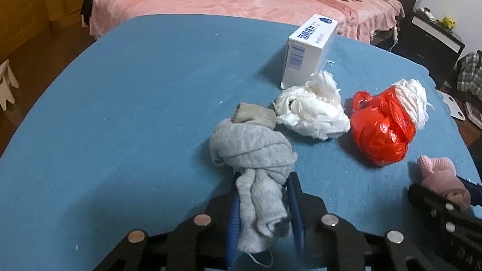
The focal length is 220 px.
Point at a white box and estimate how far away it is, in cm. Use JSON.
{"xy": [310, 41], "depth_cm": 17.7}
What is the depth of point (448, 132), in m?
0.21
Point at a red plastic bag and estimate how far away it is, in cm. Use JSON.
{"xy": [383, 129], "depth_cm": 14.7}
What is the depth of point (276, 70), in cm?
23.8
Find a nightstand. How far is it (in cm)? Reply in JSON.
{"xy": [425, 41], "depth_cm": 127.6}
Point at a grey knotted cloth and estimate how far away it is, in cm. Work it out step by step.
Location: (259, 152)
Edges: (244, 122), (277, 236)
Span in pixels = √((277 − 244)² + (236 − 122)²) = 119 px
Actual span ≈ 5.9 cm
Distance from the camera = focal length × actual span / span in pixels = 220 × 5.9 / 119 = 10.9 cm
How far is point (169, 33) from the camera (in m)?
0.28
